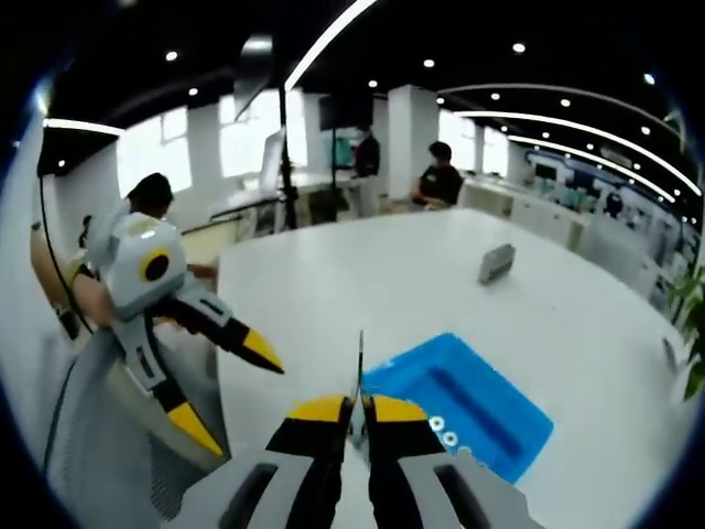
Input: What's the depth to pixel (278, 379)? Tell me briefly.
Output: Approximately 0.8 feet.
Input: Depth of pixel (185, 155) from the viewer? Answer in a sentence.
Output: It's 8.9 feet away.
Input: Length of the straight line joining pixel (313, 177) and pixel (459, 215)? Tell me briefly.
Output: approx 6.3 feet
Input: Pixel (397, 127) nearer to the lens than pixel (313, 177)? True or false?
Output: false
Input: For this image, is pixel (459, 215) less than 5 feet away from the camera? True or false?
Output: true
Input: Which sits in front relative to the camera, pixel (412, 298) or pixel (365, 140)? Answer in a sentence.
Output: That's pixel (412, 298).
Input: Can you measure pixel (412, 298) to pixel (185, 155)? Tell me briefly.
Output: Estimated: 14.0 feet.
